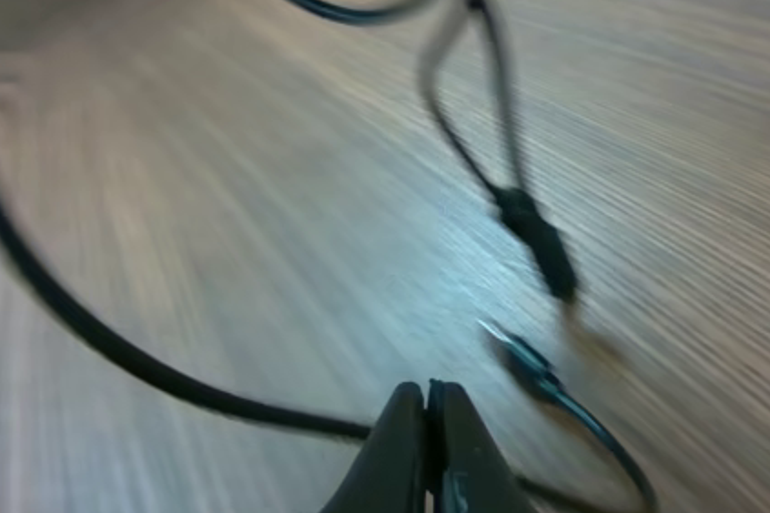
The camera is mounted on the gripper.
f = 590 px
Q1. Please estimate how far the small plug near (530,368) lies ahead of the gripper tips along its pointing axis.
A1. Close to 8 centimetres.

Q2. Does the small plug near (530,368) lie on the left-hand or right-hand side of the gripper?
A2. Right, judging by the image.

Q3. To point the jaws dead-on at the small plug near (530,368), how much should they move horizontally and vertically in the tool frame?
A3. It's 3 centimetres right and 6 centimetres down in the gripper's frame.

